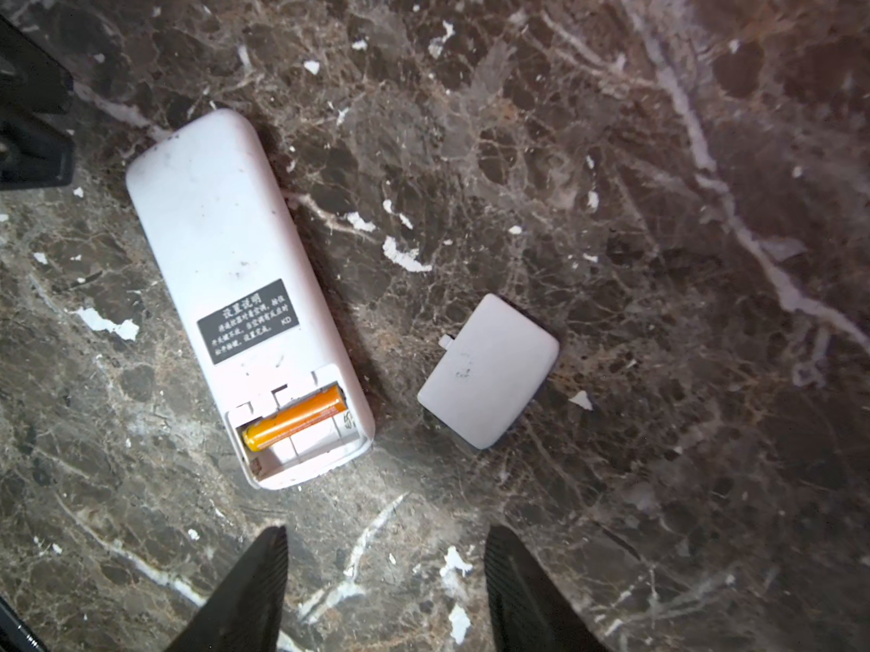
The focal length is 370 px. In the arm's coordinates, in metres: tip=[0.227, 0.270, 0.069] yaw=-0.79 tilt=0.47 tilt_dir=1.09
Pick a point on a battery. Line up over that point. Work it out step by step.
Battery: at (323, 403)
Spot straight below the gripper: (399, 465)
Offset right in the image: about -0.027 m
Offset up in the image: about 0.027 m
Image right, in the arm's axes = (cos(yaw), sin(yaw)) = (cos(-0.79), sin(-0.79)) = (0.704, -0.710)
Image up, in the arm's axes = (-sin(yaw), cos(yaw)) = (0.710, 0.704)
Move = offset right * image right + offset up * image up = -0.027 * (0.704, -0.710) + 0.027 * (0.710, 0.704) = (0.000, 0.038) m
Goal = tip + move = (0.227, 0.270) + (0.000, 0.038) = (0.227, 0.308) m
Distance to move = sqrt(0.000^2 + 0.038^2) = 0.038 m
Lined up before moving (within 0.02 m)? 0.038 >= 0.02, so no
